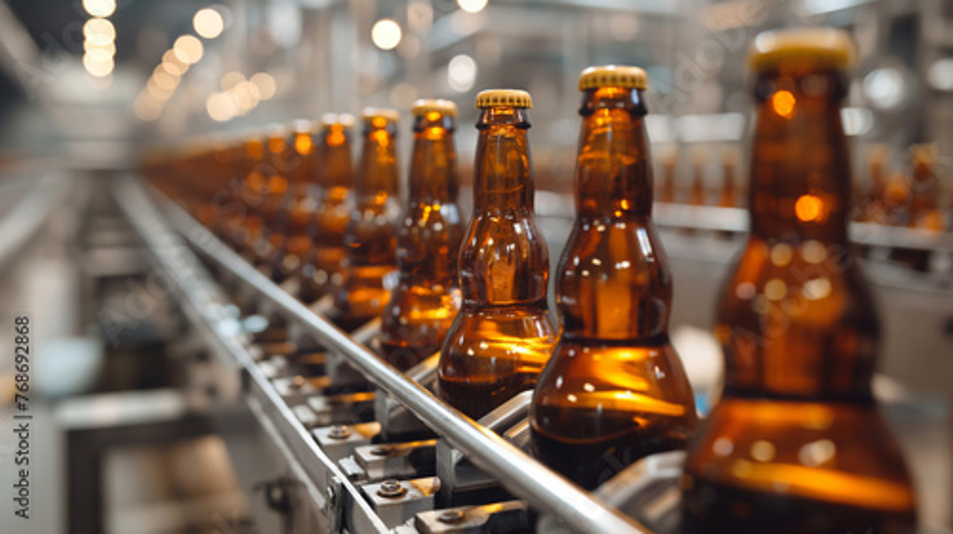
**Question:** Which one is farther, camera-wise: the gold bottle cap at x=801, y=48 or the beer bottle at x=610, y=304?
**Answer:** Probably the beer bottle.

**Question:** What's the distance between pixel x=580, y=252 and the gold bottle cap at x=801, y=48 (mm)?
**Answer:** The distance is about 174 millimetres.

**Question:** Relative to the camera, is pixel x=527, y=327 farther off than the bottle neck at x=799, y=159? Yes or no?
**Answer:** yes

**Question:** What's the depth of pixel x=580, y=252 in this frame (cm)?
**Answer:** Roughly 57.5 centimetres from the viewpoint.

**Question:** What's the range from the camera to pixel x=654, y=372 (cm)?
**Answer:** The camera is 56.5 centimetres from pixel x=654, y=372.

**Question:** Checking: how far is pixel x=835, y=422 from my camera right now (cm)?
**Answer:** 43.4 centimetres, roughly.

